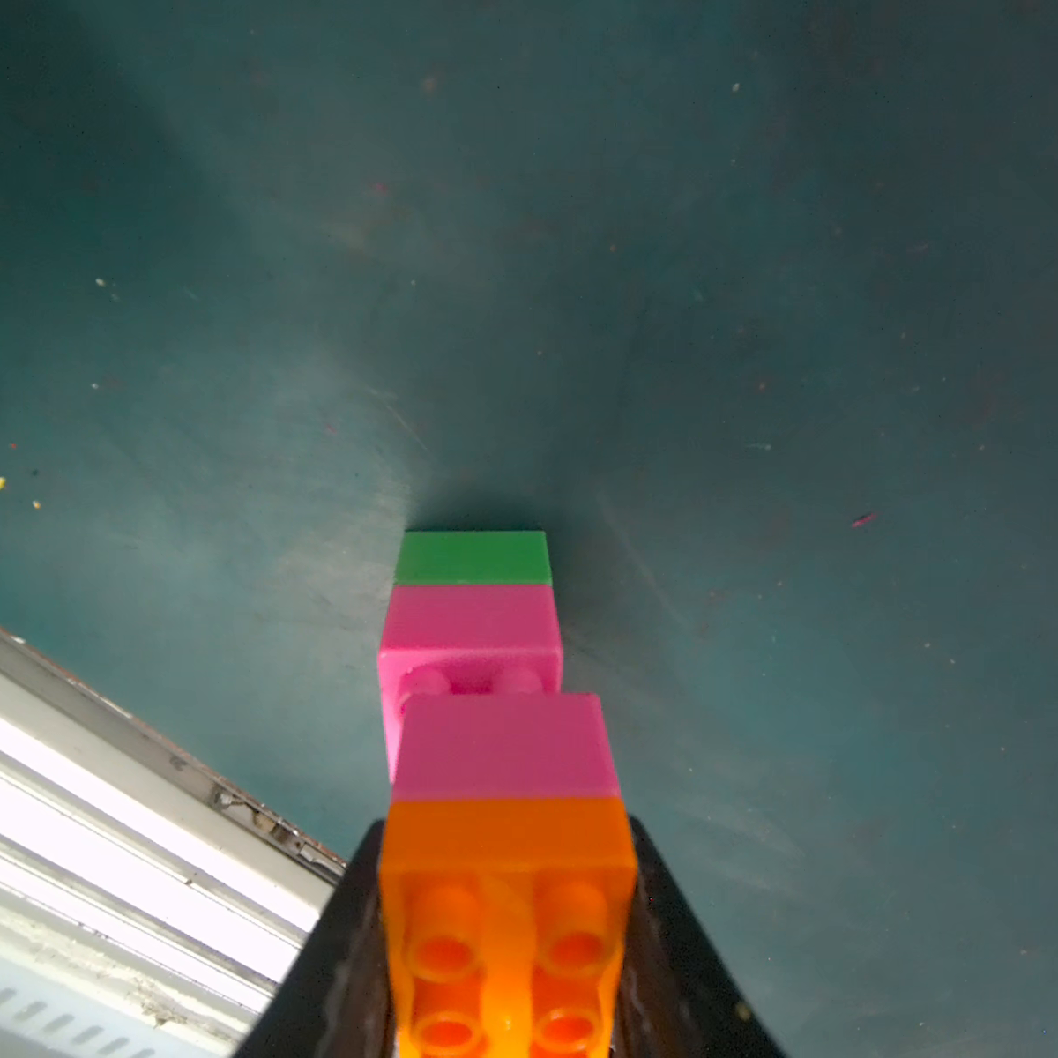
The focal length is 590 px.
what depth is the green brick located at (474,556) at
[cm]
Around 12.5 cm.
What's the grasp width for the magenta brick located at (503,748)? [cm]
1.5 cm, roughly.
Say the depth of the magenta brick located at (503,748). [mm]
It's about 82 mm away.
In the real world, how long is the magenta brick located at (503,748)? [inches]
Maybe 1.1 in.
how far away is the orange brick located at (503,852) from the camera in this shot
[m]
Estimated at 0.069 m.
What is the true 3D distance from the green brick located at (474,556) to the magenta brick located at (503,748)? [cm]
They're about 4.9 cm apart.
